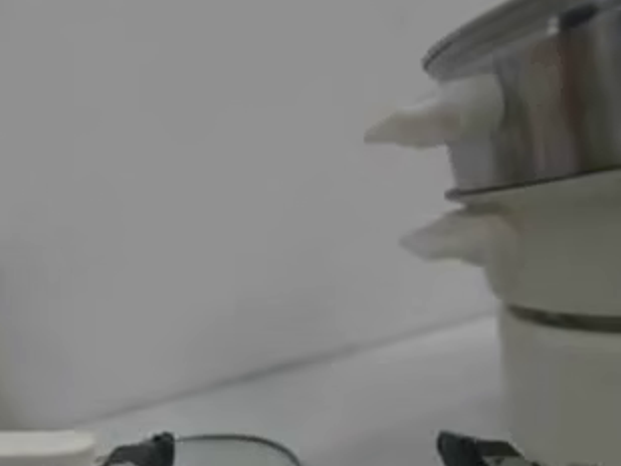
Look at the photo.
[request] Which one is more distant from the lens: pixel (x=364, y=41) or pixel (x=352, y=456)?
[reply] pixel (x=364, y=41)
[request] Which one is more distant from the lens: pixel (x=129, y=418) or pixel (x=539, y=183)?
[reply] pixel (x=129, y=418)
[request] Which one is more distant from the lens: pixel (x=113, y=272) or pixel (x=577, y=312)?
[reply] pixel (x=113, y=272)
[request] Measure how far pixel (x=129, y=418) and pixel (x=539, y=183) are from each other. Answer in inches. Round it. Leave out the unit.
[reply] 21
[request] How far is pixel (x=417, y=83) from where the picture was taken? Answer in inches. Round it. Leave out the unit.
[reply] 27
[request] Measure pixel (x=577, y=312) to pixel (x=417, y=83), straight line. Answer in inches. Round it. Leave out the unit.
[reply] 18
